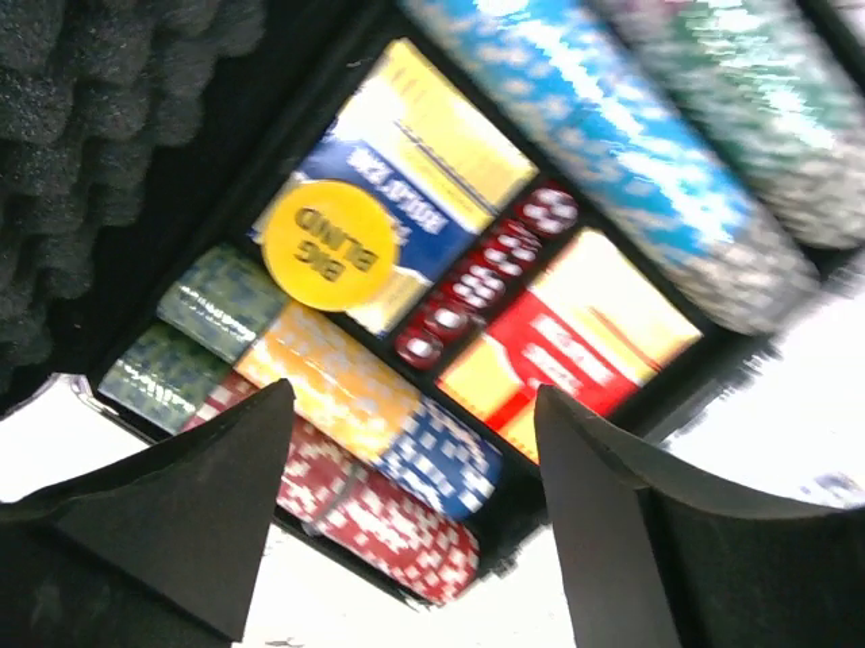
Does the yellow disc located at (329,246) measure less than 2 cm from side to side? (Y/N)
N
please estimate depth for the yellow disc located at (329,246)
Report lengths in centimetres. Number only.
19.9
